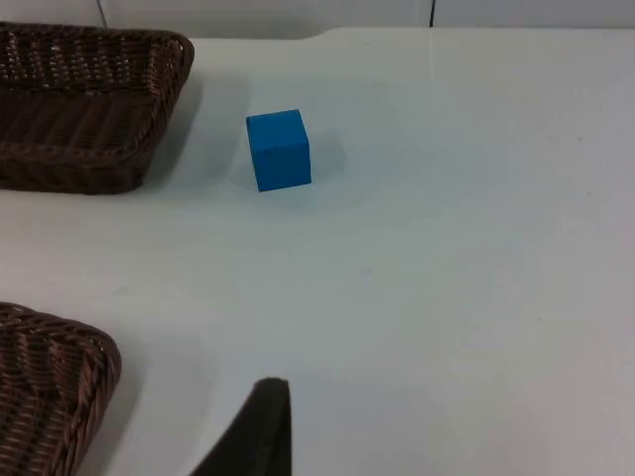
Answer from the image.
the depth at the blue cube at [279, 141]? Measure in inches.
20.3

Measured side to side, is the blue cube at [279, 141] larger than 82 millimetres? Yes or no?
No.

